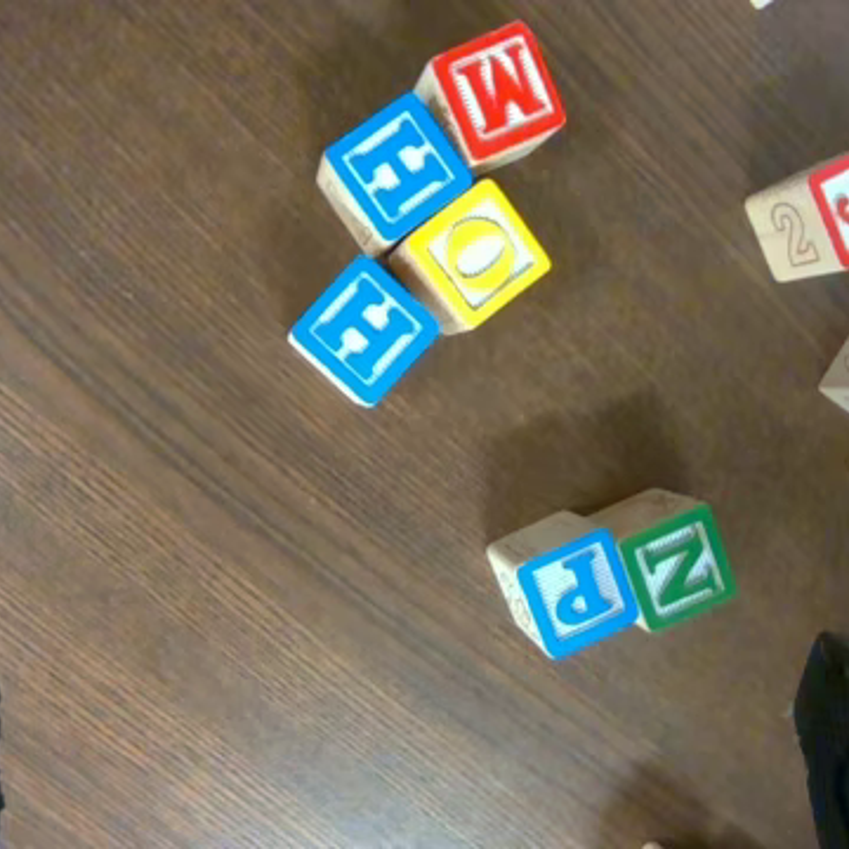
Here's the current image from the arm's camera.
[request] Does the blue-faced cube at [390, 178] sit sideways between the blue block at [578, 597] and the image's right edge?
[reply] No
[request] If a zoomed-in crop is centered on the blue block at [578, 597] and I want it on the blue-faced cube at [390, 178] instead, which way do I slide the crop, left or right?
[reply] Left
